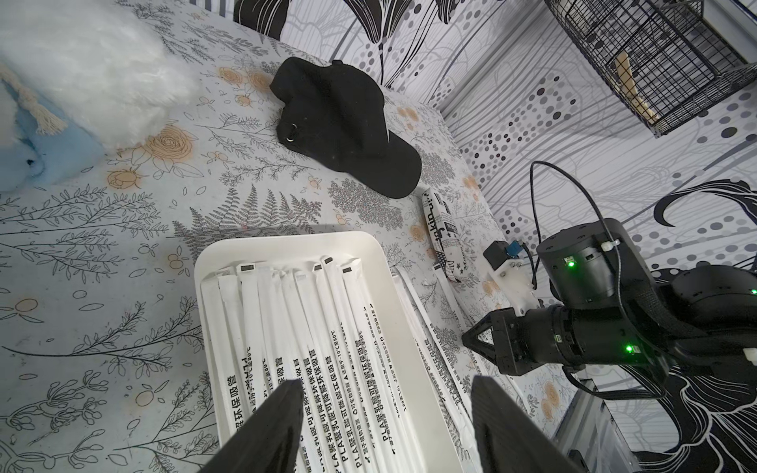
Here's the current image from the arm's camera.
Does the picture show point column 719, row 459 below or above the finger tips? Point column 719, row 459 appears below the finger tips in the picture.
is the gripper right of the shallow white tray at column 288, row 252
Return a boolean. True
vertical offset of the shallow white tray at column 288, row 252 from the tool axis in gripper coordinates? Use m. In the gripper's own frame, the vertical correction needed to align with the shallow white tray at column 288, row 252 is 0.044 meters down.
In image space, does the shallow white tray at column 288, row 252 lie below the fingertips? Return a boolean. False.
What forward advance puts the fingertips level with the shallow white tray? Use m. Ignoring sideways offset, the shallow white tray is ahead of the fingertips along the gripper's pointing direction by 0.171 meters.
